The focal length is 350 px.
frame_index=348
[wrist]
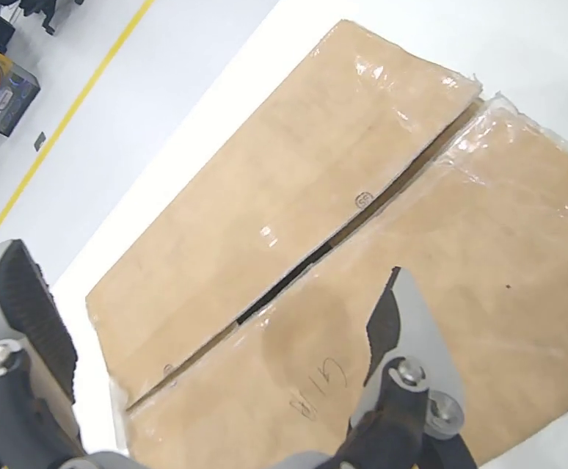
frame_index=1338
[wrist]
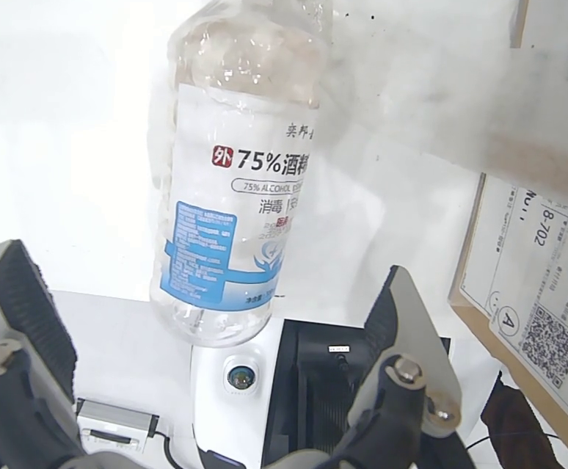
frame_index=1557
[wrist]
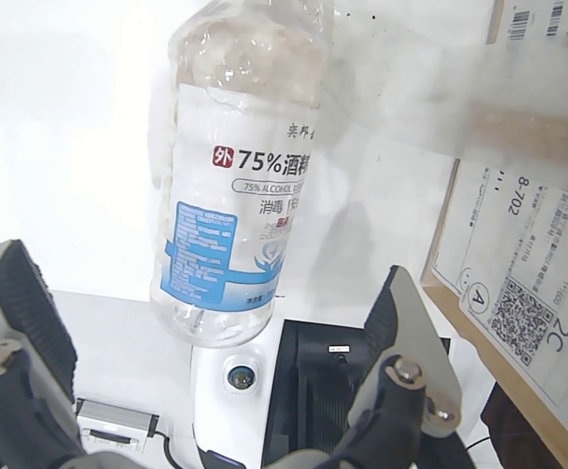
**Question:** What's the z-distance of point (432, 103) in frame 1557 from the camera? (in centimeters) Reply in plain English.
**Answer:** 19.8 cm.

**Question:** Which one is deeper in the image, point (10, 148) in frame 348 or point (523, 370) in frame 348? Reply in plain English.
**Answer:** That's point (10, 148) in frame 348.

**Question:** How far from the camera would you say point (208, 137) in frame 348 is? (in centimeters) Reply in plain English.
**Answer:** Around 50.3 cm.

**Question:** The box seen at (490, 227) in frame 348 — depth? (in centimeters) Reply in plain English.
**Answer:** Around 18.0 cm.

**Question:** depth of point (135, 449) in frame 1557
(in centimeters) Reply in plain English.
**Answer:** It's 105.5 cm away.

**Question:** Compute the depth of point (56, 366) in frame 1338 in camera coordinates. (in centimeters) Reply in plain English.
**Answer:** Roughly 8.3 cm.

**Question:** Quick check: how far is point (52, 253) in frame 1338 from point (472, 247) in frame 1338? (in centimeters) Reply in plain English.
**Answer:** Approximately 26.4 cm.

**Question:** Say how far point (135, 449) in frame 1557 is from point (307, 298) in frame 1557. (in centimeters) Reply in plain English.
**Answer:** Best guess: 117.3 cm.

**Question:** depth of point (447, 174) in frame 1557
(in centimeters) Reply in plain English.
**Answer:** 21.8 cm from the camera.

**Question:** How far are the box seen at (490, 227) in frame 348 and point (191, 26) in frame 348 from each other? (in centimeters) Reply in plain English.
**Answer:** It comes to 181.2 cm.

